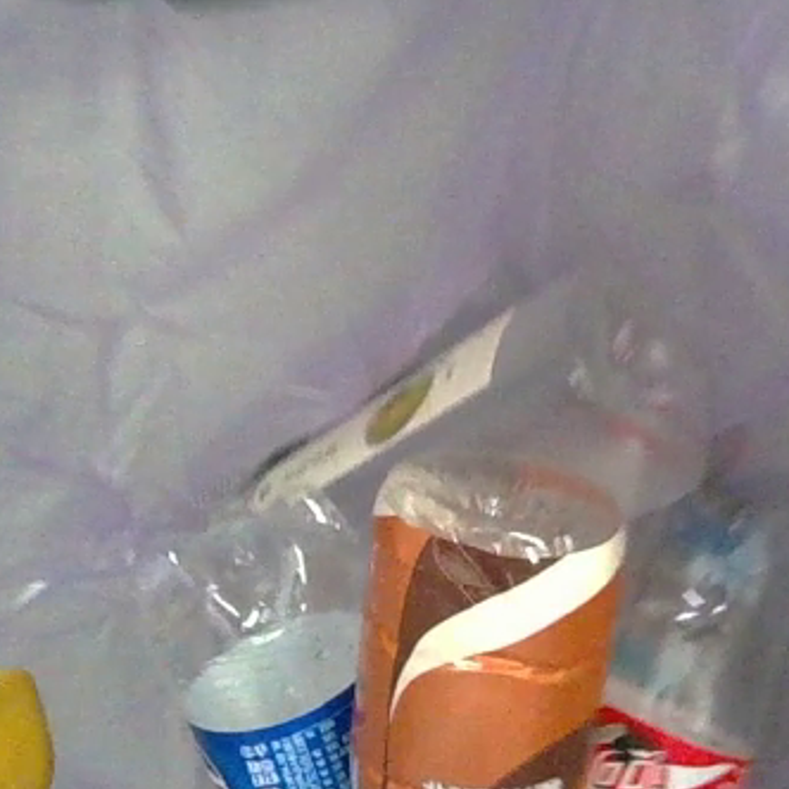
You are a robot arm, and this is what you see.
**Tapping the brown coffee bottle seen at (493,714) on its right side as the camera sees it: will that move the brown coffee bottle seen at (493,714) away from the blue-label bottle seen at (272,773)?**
no

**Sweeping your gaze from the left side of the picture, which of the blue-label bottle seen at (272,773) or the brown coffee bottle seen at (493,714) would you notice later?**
the brown coffee bottle

